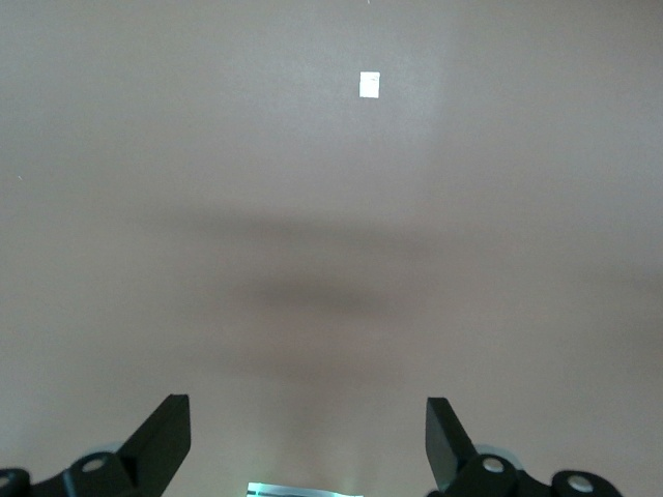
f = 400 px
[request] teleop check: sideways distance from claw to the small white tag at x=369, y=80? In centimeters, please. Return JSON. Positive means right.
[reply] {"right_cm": 5.3}
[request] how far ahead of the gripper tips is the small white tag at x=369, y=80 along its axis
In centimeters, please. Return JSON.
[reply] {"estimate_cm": 35.5}
